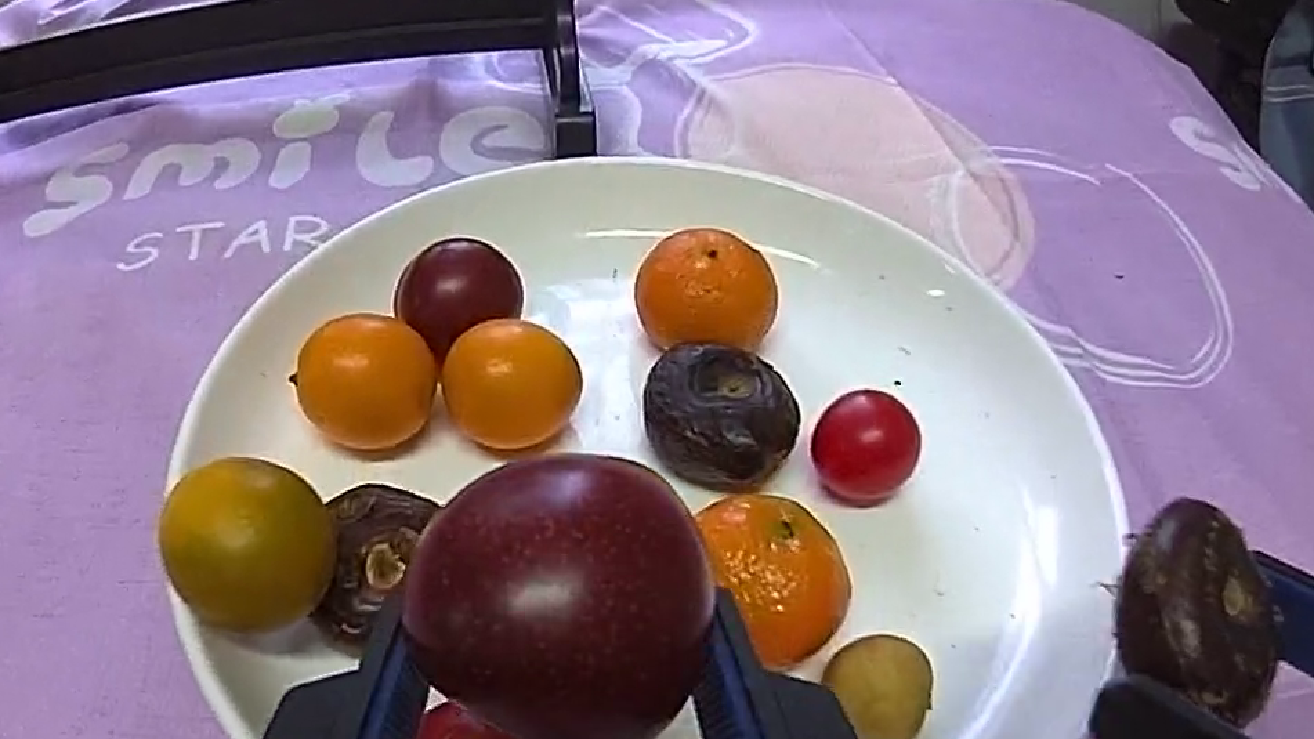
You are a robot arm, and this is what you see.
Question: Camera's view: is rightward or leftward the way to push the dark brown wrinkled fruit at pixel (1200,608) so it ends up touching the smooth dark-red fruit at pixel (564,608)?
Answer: Leftward.

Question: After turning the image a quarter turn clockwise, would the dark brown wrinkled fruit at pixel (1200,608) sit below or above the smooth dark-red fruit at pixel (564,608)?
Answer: Below.

